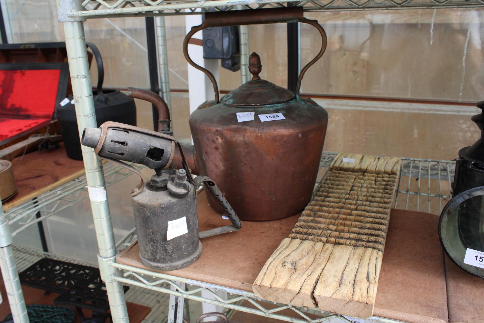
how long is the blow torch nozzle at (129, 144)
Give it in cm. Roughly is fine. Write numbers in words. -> Fourteen centimetres.
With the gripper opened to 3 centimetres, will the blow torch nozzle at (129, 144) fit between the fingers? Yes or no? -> No.
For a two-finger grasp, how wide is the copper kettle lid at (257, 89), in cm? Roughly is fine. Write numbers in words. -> Thirteen centimetres.
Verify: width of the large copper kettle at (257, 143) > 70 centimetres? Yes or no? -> No.
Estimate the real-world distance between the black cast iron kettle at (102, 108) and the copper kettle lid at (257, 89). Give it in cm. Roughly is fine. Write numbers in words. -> Thirty-nine centimetres.
